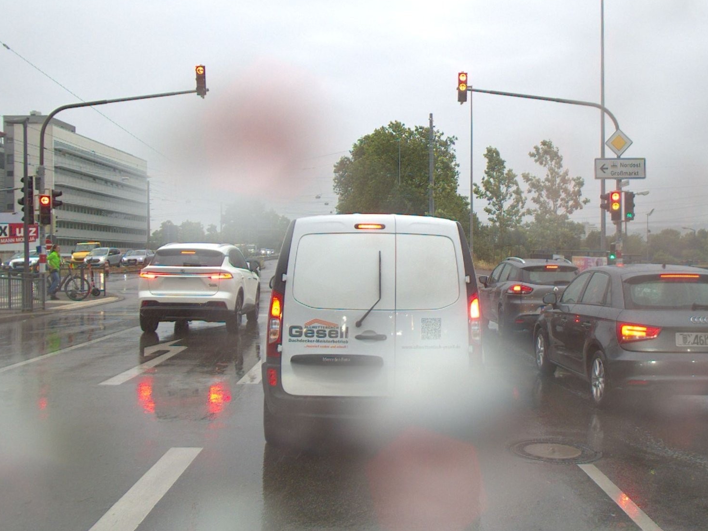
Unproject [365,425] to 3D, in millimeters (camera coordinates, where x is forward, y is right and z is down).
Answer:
(5690, 82, 1115)

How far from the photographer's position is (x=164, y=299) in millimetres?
14247

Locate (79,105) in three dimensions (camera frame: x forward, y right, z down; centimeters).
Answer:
(2311, -803, -448)

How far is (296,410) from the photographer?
18.7ft

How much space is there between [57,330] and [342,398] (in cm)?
2031

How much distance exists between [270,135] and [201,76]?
18.0 metres

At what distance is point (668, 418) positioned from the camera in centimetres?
705

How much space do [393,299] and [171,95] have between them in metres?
18.8

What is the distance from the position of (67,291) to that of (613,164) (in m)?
16.7

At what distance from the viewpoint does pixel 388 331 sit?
18.8 ft

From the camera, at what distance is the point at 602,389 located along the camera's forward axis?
7.24 meters

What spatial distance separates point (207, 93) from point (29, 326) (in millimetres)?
7882

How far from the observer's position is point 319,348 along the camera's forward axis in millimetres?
5764

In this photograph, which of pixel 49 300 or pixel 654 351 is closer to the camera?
pixel 654 351

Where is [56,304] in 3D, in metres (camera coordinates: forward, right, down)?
(22.66, -8.48, 1.06)

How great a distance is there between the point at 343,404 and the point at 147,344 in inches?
368

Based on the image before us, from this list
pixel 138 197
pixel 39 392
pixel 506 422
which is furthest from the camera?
pixel 39 392

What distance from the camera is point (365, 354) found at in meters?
5.72

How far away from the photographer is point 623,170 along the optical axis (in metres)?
22.7

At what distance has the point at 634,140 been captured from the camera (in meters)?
22.8

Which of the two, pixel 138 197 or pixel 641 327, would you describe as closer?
pixel 641 327

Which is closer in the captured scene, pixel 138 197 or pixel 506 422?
pixel 506 422

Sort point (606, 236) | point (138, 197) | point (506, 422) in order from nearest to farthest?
point (506, 422)
point (138, 197)
point (606, 236)
